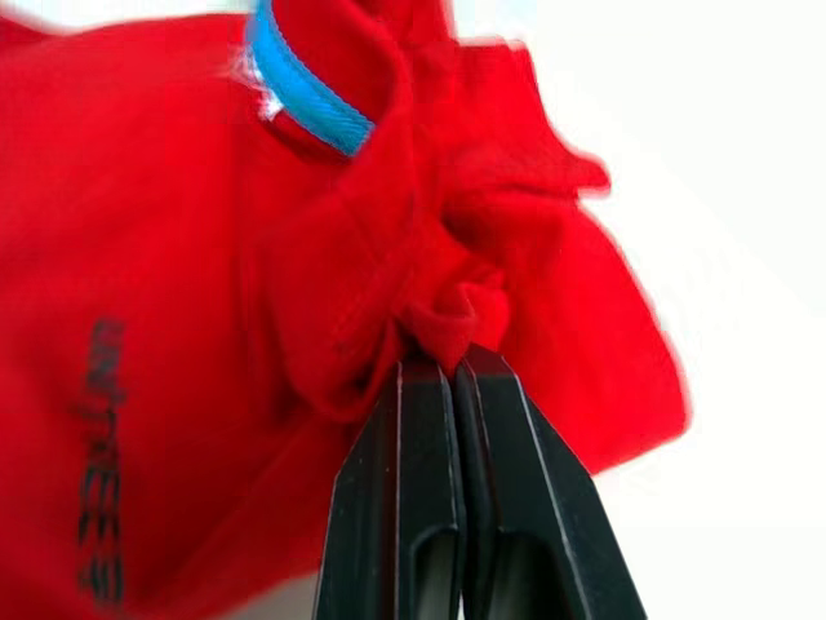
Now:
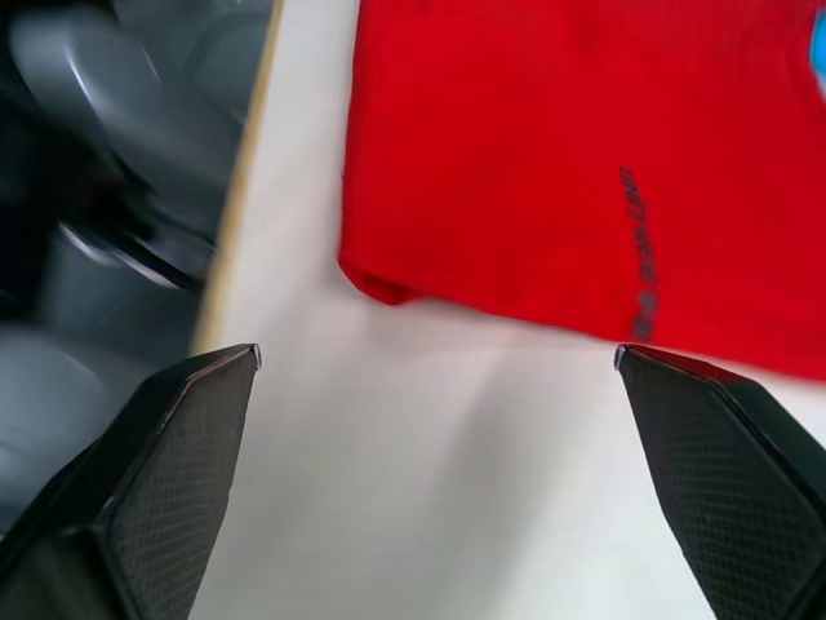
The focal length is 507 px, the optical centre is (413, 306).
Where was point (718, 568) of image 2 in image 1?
on the gripper
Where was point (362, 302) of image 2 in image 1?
out of view
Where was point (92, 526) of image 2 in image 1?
on the gripper
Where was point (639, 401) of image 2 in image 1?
on the gripper
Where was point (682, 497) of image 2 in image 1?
on the gripper
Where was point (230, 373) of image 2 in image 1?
on the gripper
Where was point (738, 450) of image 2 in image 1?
on the gripper
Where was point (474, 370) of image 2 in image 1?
out of view
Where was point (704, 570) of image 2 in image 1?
on the gripper
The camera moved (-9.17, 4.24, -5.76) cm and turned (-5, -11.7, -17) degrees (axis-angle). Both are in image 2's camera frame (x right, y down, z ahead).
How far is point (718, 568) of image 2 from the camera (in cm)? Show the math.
Same point in image 1: it moves with the camera, so can't triangulate
Depth ~ 6.9 cm
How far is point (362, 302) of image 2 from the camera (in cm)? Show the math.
Same point in image 1: out of view, so can't triangulate
Depth ~ 14.4 cm
